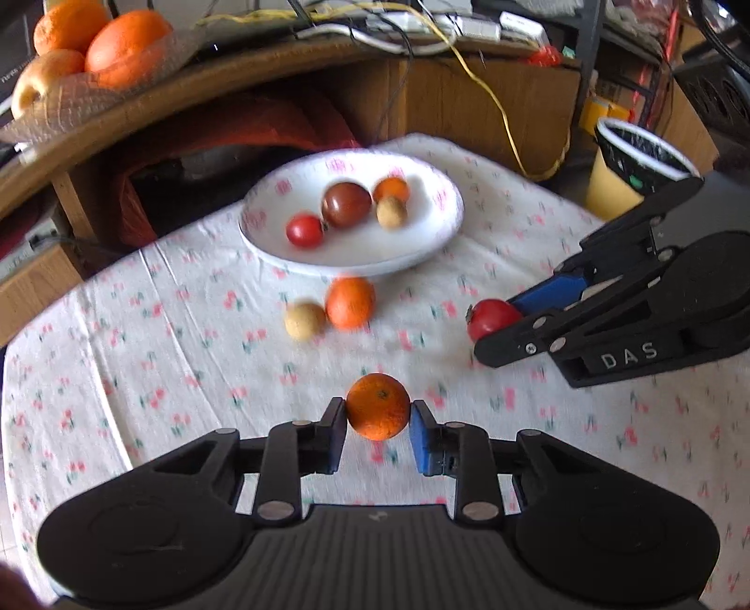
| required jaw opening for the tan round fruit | 27 millimeters. |
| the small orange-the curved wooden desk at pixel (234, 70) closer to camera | The small orange. |
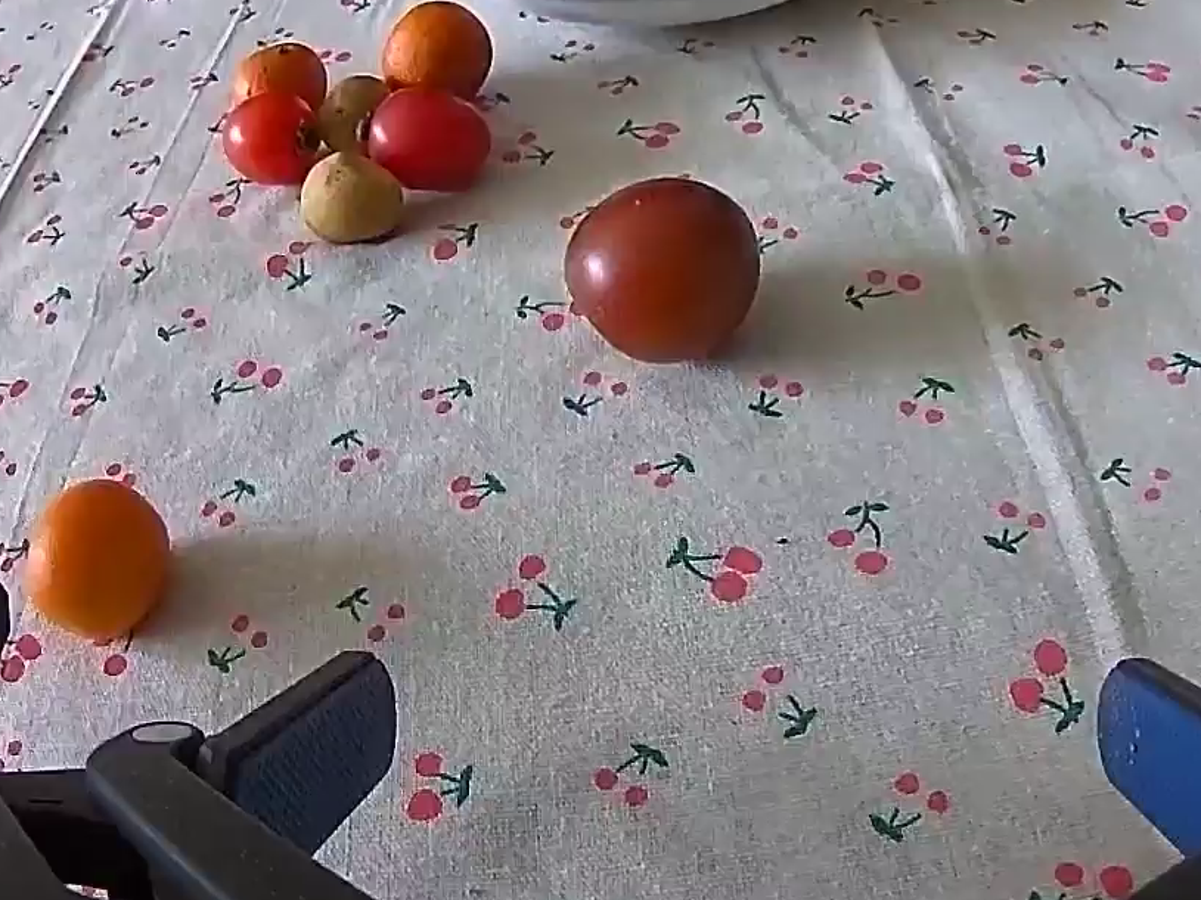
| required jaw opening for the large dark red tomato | 43 millimeters. |
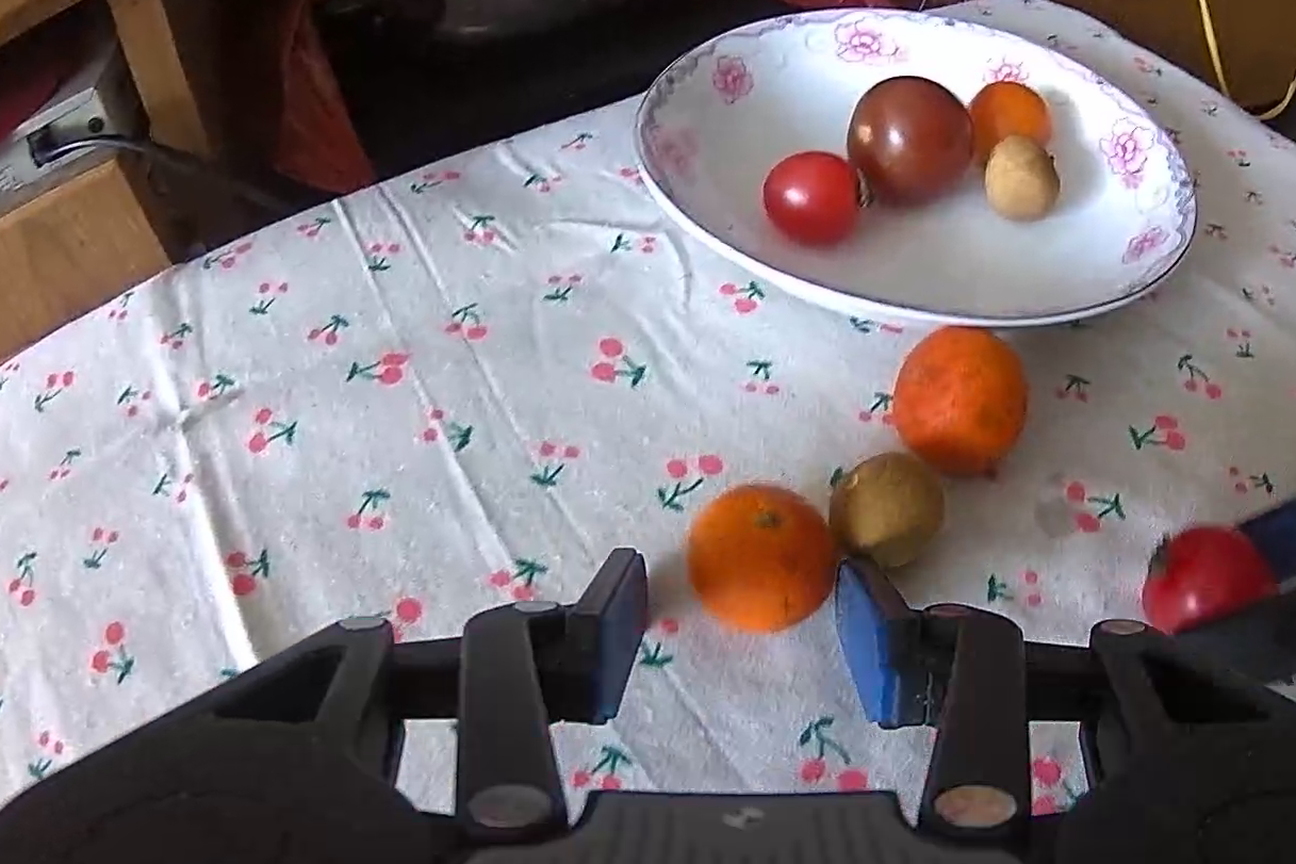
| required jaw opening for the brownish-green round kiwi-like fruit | 23 millimeters. |
